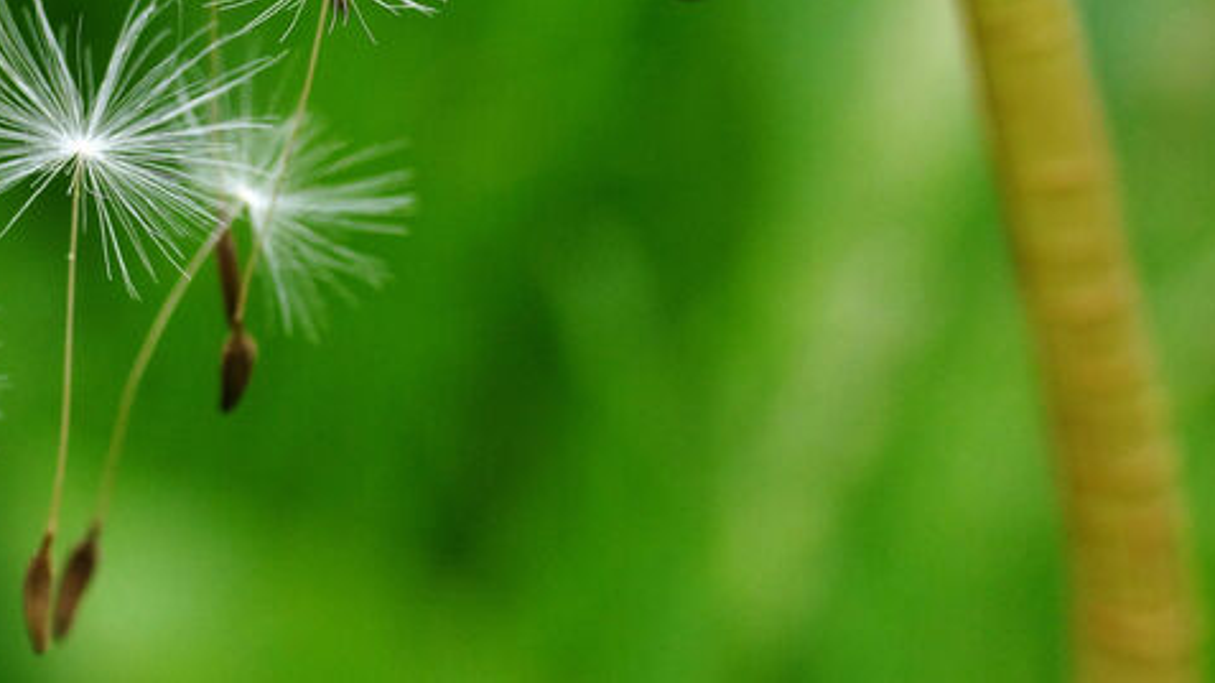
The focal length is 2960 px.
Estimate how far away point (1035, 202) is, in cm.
9.8
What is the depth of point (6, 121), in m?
0.10
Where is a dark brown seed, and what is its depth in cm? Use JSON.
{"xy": [77, 579], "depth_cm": 9.1}
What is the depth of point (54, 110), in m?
0.10
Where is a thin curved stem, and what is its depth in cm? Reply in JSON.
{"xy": [67, 355], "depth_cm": 8.4}
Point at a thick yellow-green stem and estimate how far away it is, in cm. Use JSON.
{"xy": [1078, 291], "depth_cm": 9.9}
